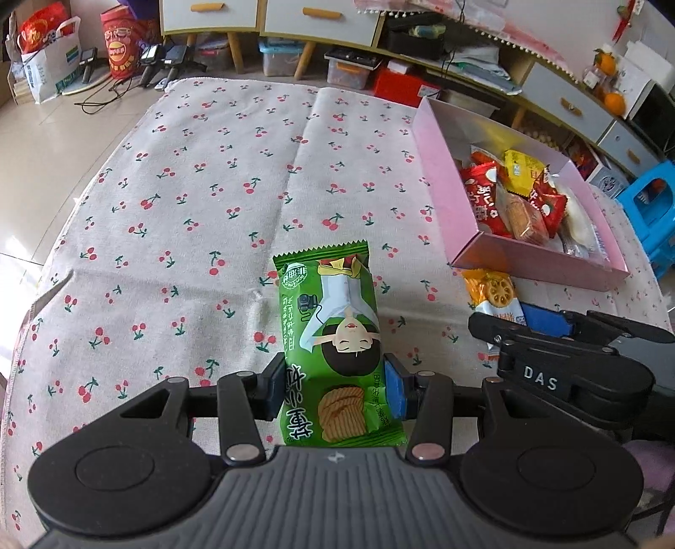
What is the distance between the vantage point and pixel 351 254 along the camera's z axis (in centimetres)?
16.2

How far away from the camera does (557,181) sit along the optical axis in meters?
0.280

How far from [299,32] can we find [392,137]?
0.827 metres

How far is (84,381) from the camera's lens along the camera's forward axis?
0.146 metres

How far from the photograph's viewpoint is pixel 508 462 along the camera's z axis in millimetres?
51

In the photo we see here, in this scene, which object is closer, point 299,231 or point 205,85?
point 299,231

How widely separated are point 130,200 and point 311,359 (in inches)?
8.12

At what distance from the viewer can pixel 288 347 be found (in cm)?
14.0

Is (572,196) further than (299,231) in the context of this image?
Yes

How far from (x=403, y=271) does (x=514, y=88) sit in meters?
1.062

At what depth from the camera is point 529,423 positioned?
6.3cm

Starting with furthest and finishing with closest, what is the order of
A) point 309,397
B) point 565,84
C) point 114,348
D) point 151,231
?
point 565,84
point 151,231
point 114,348
point 309,397

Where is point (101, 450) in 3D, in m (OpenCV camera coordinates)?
(-0.052, 0.036, 0.048)

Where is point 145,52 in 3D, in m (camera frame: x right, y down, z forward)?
(-0.716, -0.888, 0.768)

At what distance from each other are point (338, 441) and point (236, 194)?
196mm

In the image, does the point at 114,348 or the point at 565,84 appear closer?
the point at 114,348

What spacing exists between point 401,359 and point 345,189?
0.145 m

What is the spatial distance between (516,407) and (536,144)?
39.7cm

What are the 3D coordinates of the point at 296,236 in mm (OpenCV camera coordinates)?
(-28, -36, 225)

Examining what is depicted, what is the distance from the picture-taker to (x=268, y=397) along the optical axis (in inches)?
4.00

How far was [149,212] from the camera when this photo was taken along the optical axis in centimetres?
21.2

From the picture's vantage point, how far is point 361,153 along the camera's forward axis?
284 millimetres

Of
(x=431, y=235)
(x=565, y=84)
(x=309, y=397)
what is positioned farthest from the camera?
(x=565, y=84)
